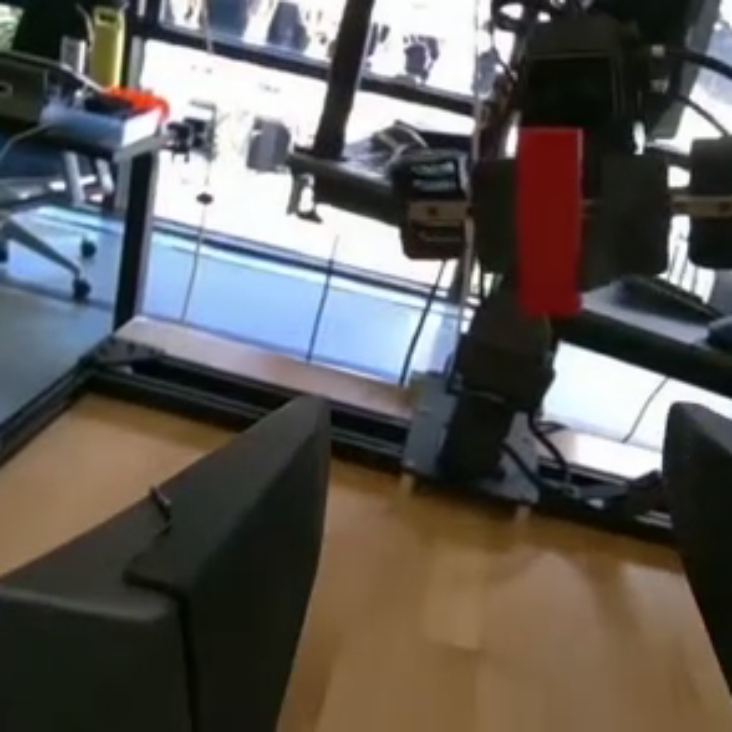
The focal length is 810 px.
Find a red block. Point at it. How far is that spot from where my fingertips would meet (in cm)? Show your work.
Where the fingertips would meet: at (492, 432), depth ≈ 11.0 cm
Red block: at (546, 145), depth ≈ 32.6 cm
Forward = object depth - fingertip depth = 32.6 - 11.0 = 21.6 cm
Right of the fingertips ≈ 4.2 cm
Down from the fingertips ≈ -7.8 cm
Straight-line distance = √(forward² + right² + down²) = √(21.6² + 4.2² + (-7.8)²) = 23.3 cm
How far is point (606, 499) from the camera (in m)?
0.744
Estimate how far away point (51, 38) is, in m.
2.527
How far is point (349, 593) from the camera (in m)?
0.593
